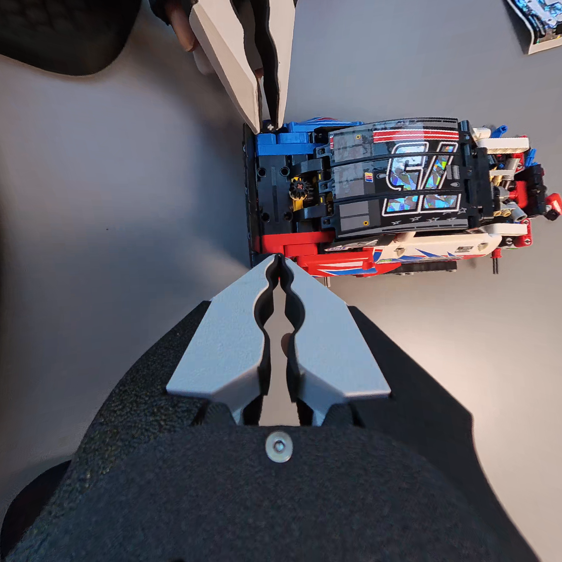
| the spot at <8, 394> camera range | 7.6 in |
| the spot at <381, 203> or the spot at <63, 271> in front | the spot at <381, 203> |
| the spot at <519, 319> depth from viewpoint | 8.8 in |
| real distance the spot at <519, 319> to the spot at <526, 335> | 0.7 in |
